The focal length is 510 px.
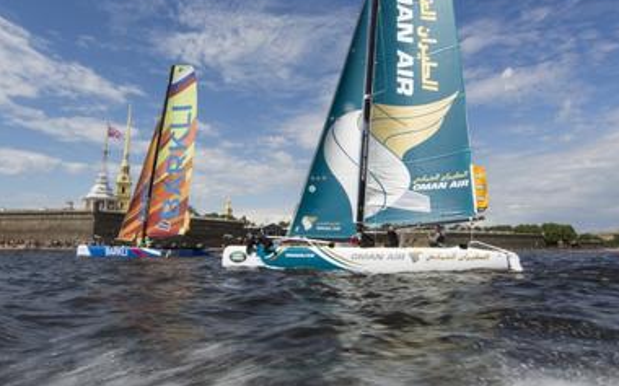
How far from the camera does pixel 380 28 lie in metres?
19.4

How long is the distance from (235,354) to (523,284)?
36.2 feet

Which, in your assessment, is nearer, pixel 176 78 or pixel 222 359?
pixel 222 359

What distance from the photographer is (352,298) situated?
36.1ft

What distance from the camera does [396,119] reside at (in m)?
18.6

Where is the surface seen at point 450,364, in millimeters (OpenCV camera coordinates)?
(1409, 1700, 5339)

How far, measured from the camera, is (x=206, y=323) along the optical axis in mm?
7955

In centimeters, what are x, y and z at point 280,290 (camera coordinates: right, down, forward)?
(-69, 231, 1250)

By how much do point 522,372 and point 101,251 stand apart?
37.2 metres

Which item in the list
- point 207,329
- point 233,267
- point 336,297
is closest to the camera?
point 207,329

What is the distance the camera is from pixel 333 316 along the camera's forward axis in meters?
8.58

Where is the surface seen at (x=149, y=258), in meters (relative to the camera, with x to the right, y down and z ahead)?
(-11.37, 4.54, 36.61)

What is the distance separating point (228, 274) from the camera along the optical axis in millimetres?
18646

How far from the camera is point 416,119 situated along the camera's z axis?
731 inches

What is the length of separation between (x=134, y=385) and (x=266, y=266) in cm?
1261

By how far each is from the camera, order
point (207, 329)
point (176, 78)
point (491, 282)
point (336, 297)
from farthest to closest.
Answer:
point (176, 78), point (491, 282), point (336, 297), point (207, 329)

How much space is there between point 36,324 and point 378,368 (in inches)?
218

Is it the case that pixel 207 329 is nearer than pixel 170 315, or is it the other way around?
pixel 207 329

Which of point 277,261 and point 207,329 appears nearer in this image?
point 207,329

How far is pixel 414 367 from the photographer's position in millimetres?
5246

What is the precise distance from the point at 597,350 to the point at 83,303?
29.4 ft

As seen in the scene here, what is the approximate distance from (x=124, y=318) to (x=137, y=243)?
32.4 m

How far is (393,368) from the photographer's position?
519 cm
